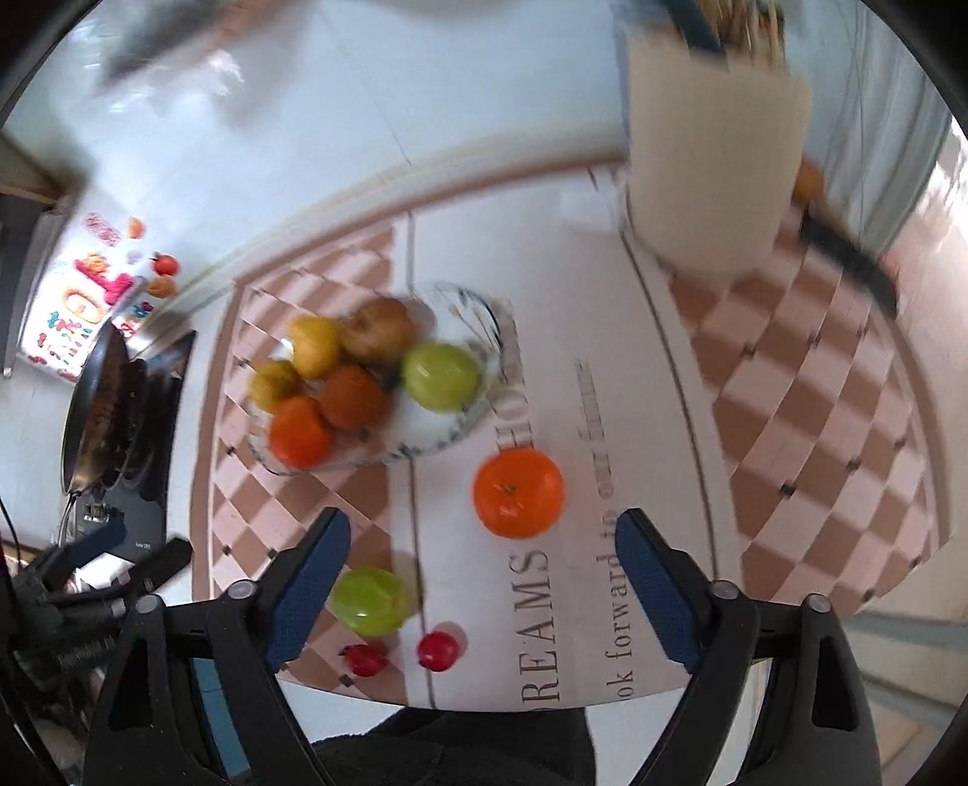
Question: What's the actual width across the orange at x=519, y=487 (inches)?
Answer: 2.3 in

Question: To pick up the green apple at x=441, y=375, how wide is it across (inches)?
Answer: 2.2 in

